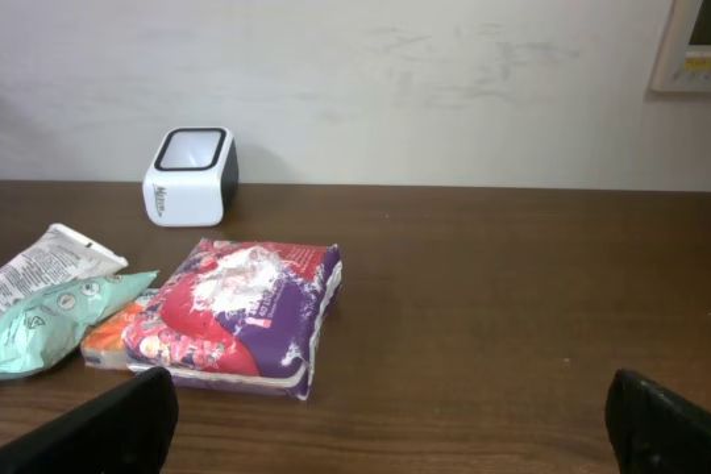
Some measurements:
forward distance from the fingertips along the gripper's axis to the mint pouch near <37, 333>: 159 millimeters
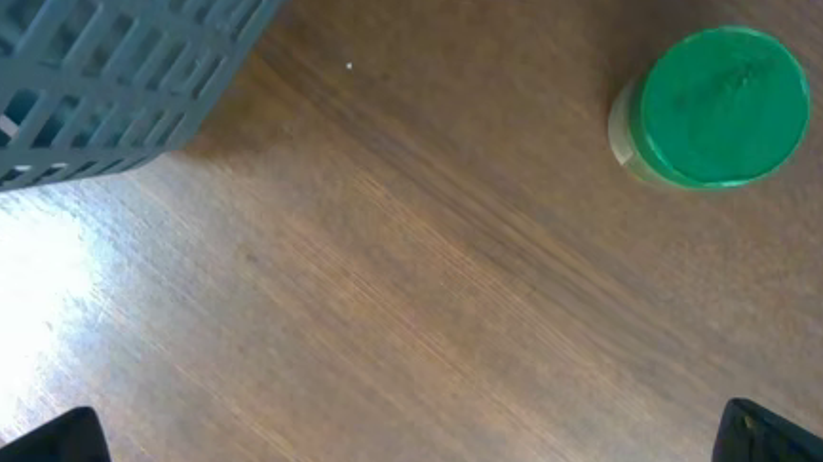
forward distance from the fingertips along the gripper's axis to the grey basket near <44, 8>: 121 millimeters
